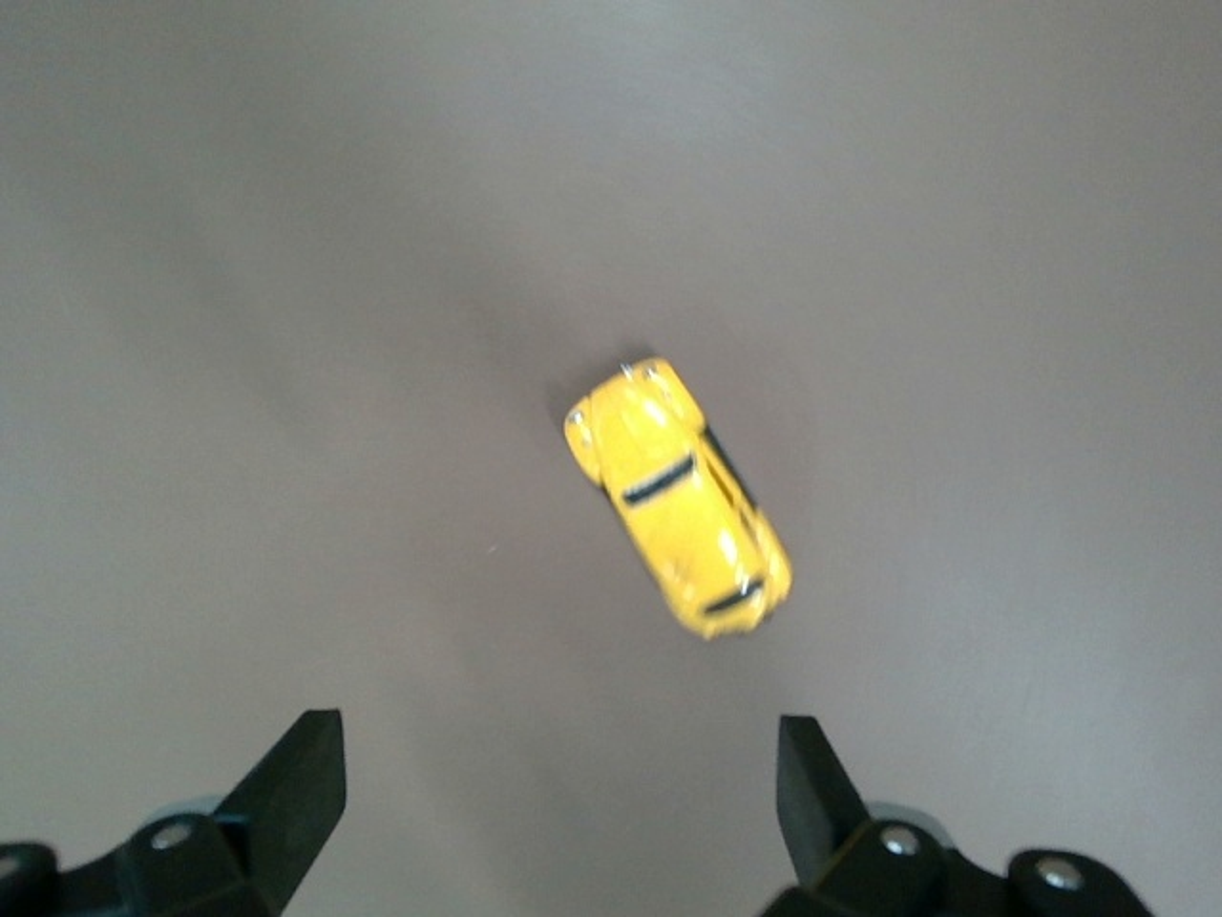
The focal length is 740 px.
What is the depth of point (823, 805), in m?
0.115
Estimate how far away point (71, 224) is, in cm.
28.1
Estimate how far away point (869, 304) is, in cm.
26.6
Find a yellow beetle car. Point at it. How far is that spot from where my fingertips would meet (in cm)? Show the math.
Where the fingertips would meet: pixel (567, 730), depth: about 16.4 cm
Yellow beetle car: pixel (678, 503), depth: about 25.1 cm
Forward = object depth - fingertip depth = 25.1 - 16.4 = 8.7 cm
Right of the fingertips: about 3.2 cm
Down from the fingertips: about -4.6 cm
Distance = sqrt(forward^2 + right^2 + down^2) = sqrt(8.7^2 + 3.2^2 + (-4.6)^2) = 10.3 cm
